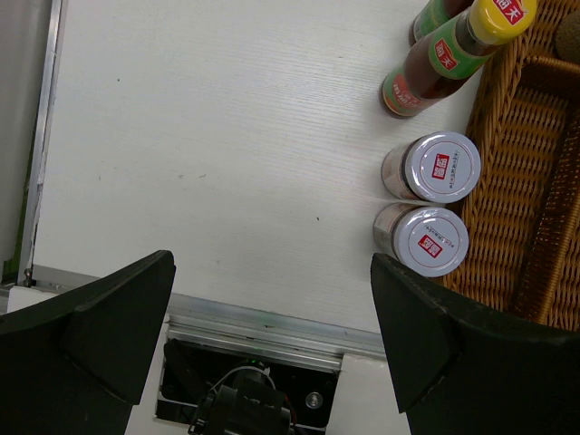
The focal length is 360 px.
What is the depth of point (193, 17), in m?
0.380
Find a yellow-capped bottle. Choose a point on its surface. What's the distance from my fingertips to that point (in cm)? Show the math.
Where the fingertips would meet: pixel (270, 261), depth ≈ 14.9 cm
Yellow-capped bottle: pixel (448, 56), depth ≈ 24.2 cm
Forward = object depth - fingertip depth = 24.2 - 14.9 = 9.3 cm
Right of the fingertips ≈ 11.9 cm
Down from the fingertips ≈ -12.9 cm
Total distance = sqrt(forward^2 + right^2 + down^2) = sqrt(9.3^2 + 11.9^2 + (-12.9)^2) = 19.9 cm
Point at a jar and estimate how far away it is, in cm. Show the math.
Position in the image: (438, 168)
Edges: (431, 134), (431, 201)
Apparent size = 201 - 134 = 67 px
Real size ≈ 5.6 cm
Depth = focal length * real size / apparent size = 360 * 5.6 / 67 = 30.1 cm
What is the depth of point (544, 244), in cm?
36.6
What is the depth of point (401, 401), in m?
0.111
